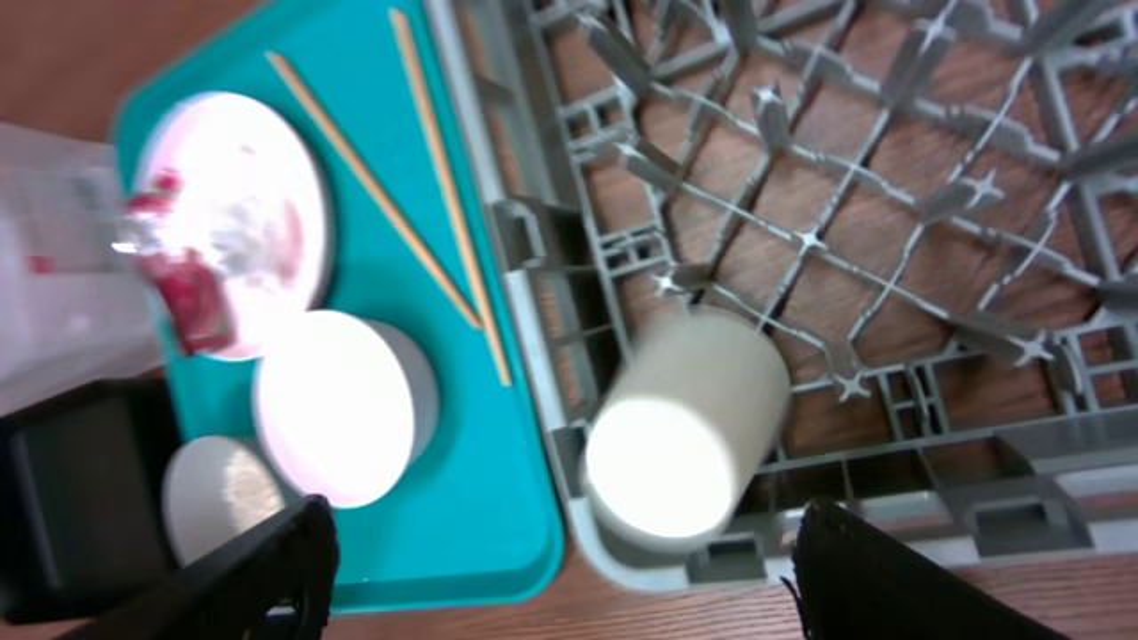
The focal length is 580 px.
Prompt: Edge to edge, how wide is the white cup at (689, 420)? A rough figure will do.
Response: ~2 in

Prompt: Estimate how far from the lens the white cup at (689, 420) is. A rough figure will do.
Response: ~8 in

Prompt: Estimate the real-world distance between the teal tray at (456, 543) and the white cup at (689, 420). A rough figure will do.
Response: ~9 in

